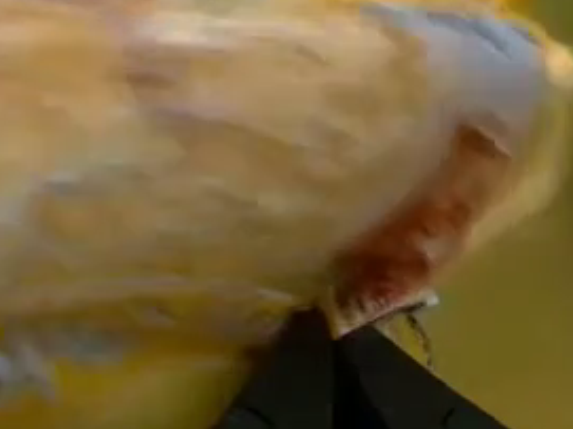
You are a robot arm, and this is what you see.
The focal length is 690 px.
Input: What is the distance between the camera and the spot at (256,34)?
[A] 3.8 in
[B] 0.9 in
[C] 1.4 in
[D] 2.3 in
Output: A
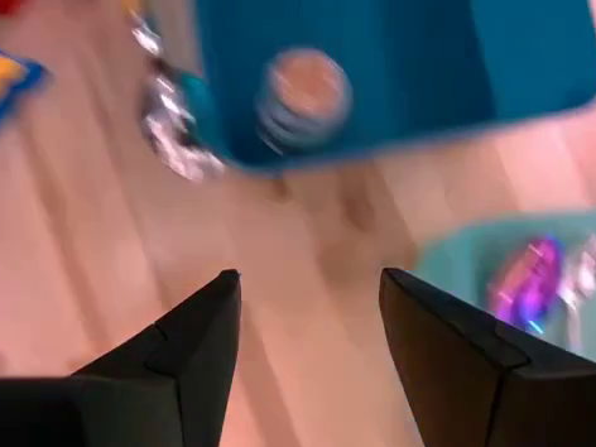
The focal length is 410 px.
Input: What is the distance between the camera and the spot at (32,65)?
[A] 3.6 in
[B] 5.4 in
[C] 2.4 in
[D] 8.2 in
Output: D
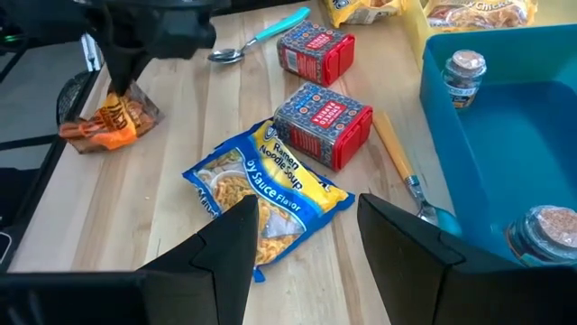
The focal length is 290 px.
Input: What is the distance between the camera and the spot at (80,199)?
[A] 12.8 in
[B] 6.4 in
Output: A
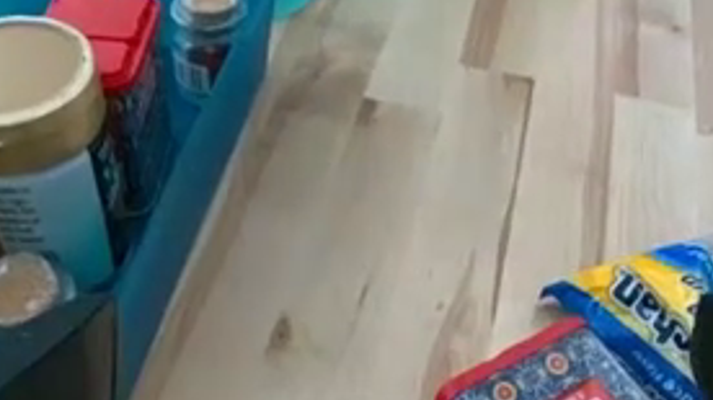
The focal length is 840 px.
Input: What is the distance between the camera and the spot at (680,362)?
[A] 5.9 in
[B] 12.3 in
Output: B
